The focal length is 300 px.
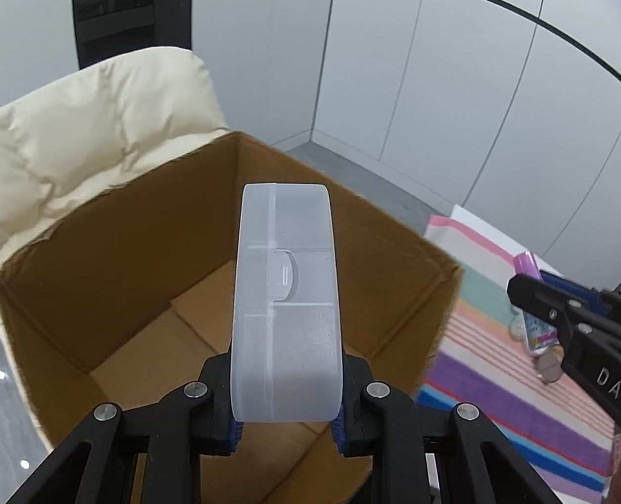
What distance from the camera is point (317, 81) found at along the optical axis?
4.532ft

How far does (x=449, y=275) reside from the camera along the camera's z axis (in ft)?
0.814

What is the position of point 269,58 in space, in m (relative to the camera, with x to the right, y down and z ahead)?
(-0.149, -0.796, 1.047)

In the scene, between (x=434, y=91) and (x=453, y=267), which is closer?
(x=453, y=267)

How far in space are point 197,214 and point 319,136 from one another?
56.04 inches

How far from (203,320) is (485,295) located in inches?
17.75

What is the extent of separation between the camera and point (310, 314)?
0.078 m

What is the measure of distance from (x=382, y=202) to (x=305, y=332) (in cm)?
134.5

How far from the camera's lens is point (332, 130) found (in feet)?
5.033

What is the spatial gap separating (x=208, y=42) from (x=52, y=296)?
0.958m

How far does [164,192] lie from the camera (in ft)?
0.886

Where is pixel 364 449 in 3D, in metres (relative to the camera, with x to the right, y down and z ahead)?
(0.015, 0.051, 0.066)

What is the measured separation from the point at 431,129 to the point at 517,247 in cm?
82.0

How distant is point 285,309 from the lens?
3.09 inches

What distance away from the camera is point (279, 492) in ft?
0.752

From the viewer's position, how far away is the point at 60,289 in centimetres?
20.4

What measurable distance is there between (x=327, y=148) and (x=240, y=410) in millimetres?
1672

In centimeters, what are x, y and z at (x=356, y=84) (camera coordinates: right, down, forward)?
(23.6, -80.4, 128.6)

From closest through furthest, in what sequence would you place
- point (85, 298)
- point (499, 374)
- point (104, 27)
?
1. point (85, 298)
2. point (499, 374)
3. point (104, 27)

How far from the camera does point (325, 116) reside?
150.4cm

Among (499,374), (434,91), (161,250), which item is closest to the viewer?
(161,250)

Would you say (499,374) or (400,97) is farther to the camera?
(400,97)

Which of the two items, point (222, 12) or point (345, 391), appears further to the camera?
point (222, 12)
